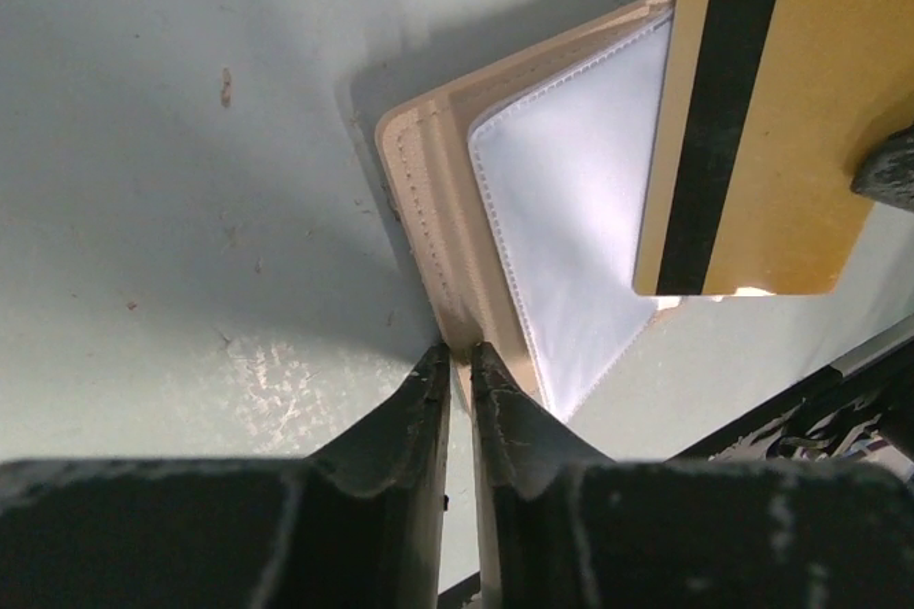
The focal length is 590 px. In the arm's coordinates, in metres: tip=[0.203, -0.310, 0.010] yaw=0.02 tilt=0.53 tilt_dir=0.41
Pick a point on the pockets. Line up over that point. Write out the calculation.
Pockets: at (577, 227)
Going straight down, the gripper lands at: (450, 348)
Offset right in the picture: about 0.031 m
Offset up in the picture: about 0.031 m
Picture right, in the arm's axes = (cos(yaw), sin(yaw)) = (cos(0.02), sin(0.02)) = (1.000, 0.020)
Picture up, in the arm's axes = (-sin(yaw), cos(yaw)) = (-0.020, 1.000)
Move = offset right * picture right + offset up * picture up = 0.031 * (1.000, 0.020) + 0.031 * (-0.020, 1.000) = (0.030, 0.032) m
Goal = tip + move = (0.203, -0.310) + (0.030, 0.032) = (0.233, -0.278) m
Distance to move = sqrt(0.030^2 + 0.032^2) = 0.044 m
Lined up already (within 0.02 m)? 0.044 >= 0.02, so no
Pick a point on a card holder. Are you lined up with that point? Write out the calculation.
Card holder: at (427, 184)
Going straight down, the gripper lands at: (450, 348)
Offset right in the picture: about -0.007 m
Offset up in the picture: about 0.052 m
Picture right, in the arm's axes = (cos(yaw), sin(yaw)) = (cos(0.02), sin(0.02)) = (1.000, 0.020)
Picture up, in the arm's axes = (-sin(yaw), cos(yaw)) = (-0.020, 1.000)
Move = offset right * picture right + offset up * picture up = -0.007 * (1.000, 0.020) + 0.052 * (-0.020, 1.000) = (-0.008, 0.052) m
Goal = tip + move = (0.203, -0.310) + (-0.008, 0.052) = (0.195, -0.258) m
Distance to move = sqrt((-0.008)^2 + 0.052^2) = 0.053 m
Lined up (within 0.02 m)? 0.053 >= 0.02, so no
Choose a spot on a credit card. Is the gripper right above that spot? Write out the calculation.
Credit card: at (824, 130)
Going straight down, the gripper lands at: (450, 348)
Offset right in the picture: about 0.081 m
Offset up in the picture: about 0.052 m
Picture right, in the arm's axes = (cos(yaw), sin(yaw)) = (cos(0.02), sin(0.02)) = (1.000, 0.020)
Picture up, in the arm's axes = (-sin(yaw), cos(yaw)) = (-0.020, 1.000)
Move = offset right * picture right + offset up * picture up = 0.081 * (1.000, 0.020) + 0.052 * (-0.020, 1.000) = (0.080, 0.054) m
Goal = tip + move = (0.203, -0.310) + (0.080, 0.054) = (0.283, -0.256) m
Distance to move = sqrt(0.080^2 + 0.054^2) = 0.097 m
Lined up (within 0.02 m)? 0.097 >= 0.02, so no
